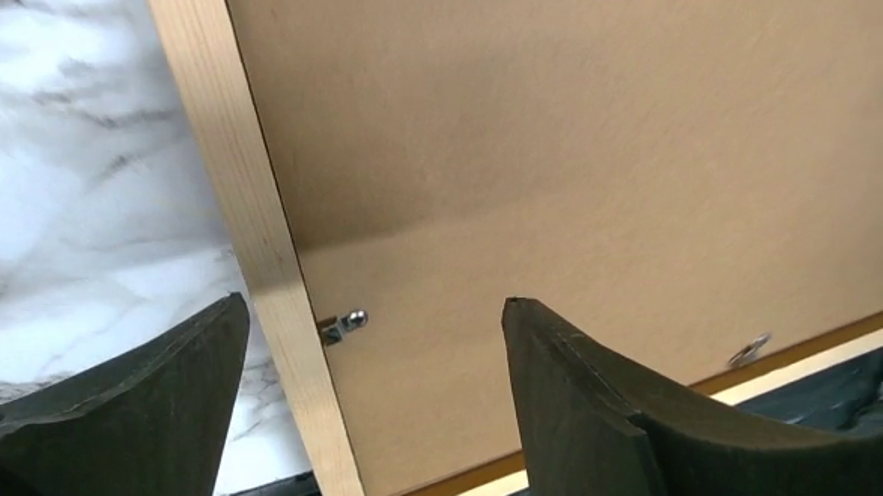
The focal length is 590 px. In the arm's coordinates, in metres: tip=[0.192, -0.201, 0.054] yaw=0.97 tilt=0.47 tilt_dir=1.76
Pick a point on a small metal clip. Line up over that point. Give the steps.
Small metal clip: pixel (333, 328)
Going straight down, the gripper lands at: (347, 248)
Error right in the image ≈ -0.006 m
Error up in the image ≈ -0.028 m
Image right, in the arm's axes = (cos(yaw), sin(yaw)) = (cos(0.97), sin(0.97)) = (0.565, 0.825)
Image up, in the arm's axes = (-sin(yaw), cos(yaw)) = (-0.825, 0.565)
Move = error right · image right + error up · image up = -0.006 · (0.565, 0.825) + (-0.028) · (-0.825, 0.565) = (0.020, -0.021) m
New position = tip + move = (0.192, -0.201) + (0.020, -0.021) = (0.212, -0.222) m
Length of the move = √(0.020² + (-0.021)²) = 0.029 m
Lined up before the move (within 0.02 m)? 0.029 ≥ 0.02, so no
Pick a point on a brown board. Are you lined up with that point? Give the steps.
Brown board: pixel (587, 92)
Going straight down, the gripper lands at: (347, 248)
Error right in the image ≈ 0.078 m
Error up in the image ≈ 0.039 m
Image right, in the arm's axes = (cos(yaw), sin(yaw)) = (cos(0.97), sin(0.97)) = (0.565, 0.825)
Image up, in the arm's axes = (-sin(yaw), cos(yaw)) = (-0.825, 0.565)
Move = error right · image right + error up · image up = 0.078 · (0.565, 0.825) + 0.039 · (-0.825, 0.565) = (0.012, 0.086) m
New position = tip + move = (0.192, -0.201) + (0.012, 0.086) = (0.204, -0.115) m
Length of the move = √(0.012² + 0.086²) = 0.087 m
Lined up (within 0.02 m)? 0.087 ≥ 0.02, so no
